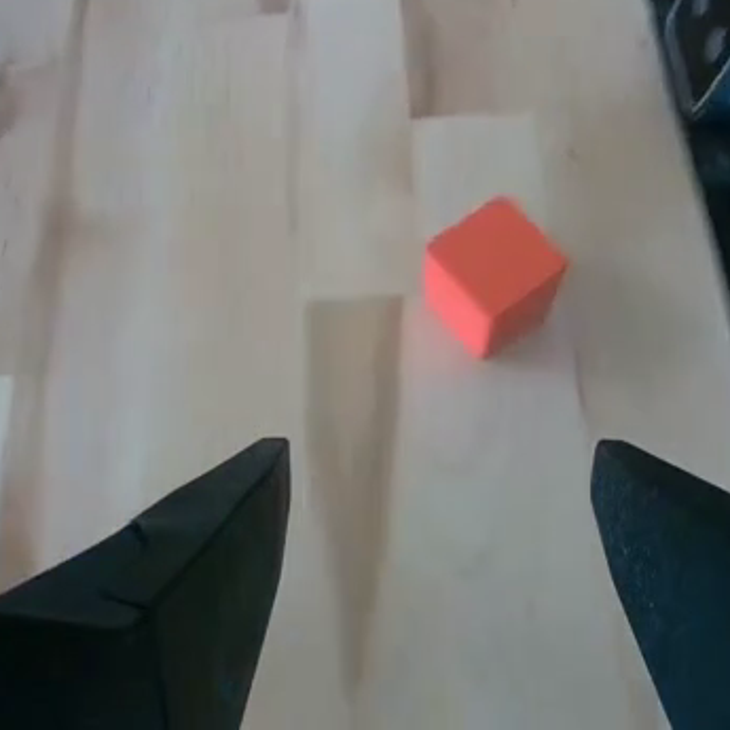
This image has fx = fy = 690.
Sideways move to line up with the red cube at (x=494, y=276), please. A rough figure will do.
right 17 millimeters
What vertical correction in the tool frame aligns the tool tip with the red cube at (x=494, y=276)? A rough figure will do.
up 12 millimeters
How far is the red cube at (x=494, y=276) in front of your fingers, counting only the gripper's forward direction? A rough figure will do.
86 millimeters
